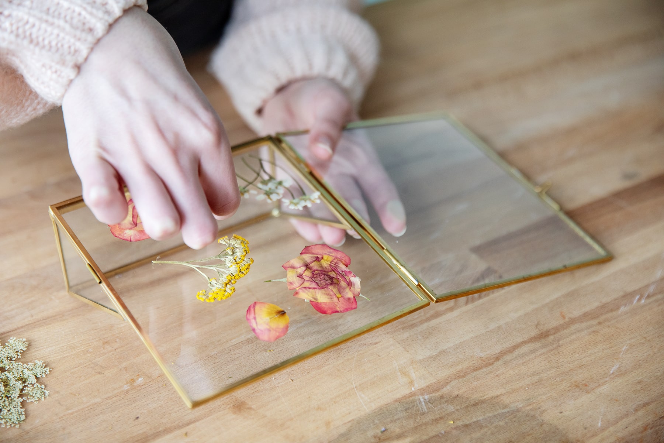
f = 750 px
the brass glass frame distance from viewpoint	383 mm
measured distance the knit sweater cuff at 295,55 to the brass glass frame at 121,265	234 mm
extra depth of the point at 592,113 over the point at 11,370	231 mm
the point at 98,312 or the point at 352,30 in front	the point at 98,312
